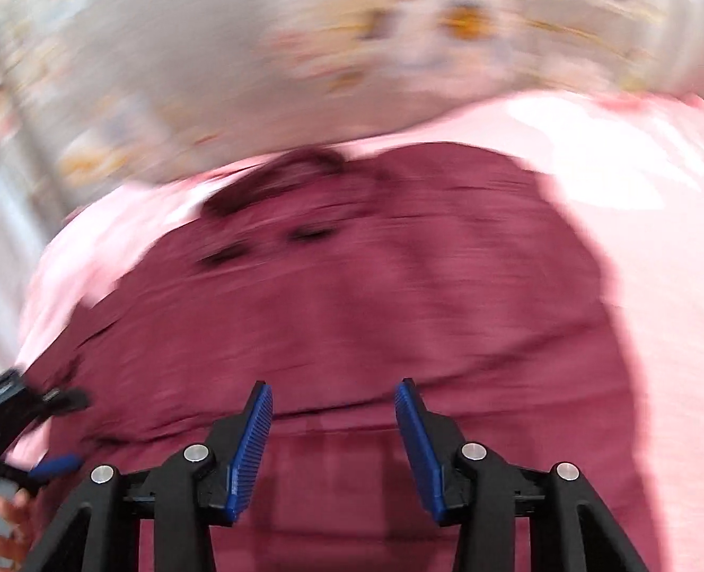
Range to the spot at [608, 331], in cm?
Around 17.0 centimetres.
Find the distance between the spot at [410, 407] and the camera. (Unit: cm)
Around 9.5 centimetres.
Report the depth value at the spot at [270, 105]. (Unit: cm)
Around 44.0 centimetres.
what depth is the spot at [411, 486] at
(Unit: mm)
Around 141 millimetres.
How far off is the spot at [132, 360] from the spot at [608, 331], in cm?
Around 42.3 centimetres.
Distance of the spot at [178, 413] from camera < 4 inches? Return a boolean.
False
